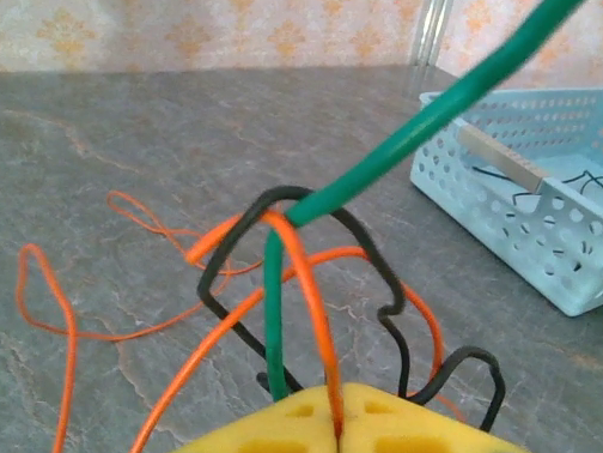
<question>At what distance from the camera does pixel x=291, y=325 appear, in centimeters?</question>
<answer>Roughly 27.7 centimeters.</answer>
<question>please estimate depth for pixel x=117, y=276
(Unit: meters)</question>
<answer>Roughly 0.296 meters.</answer>
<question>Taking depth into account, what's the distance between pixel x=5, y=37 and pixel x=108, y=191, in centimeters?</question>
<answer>My estimate is 30.3 centimeters.</answer>
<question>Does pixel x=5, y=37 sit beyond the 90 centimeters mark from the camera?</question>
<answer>no</answer>
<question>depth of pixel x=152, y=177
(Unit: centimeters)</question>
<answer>Estimated at 39.4 centimeters.</answer>
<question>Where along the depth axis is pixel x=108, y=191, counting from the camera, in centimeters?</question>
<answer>I'd say 37.0 centimeters.</answer>
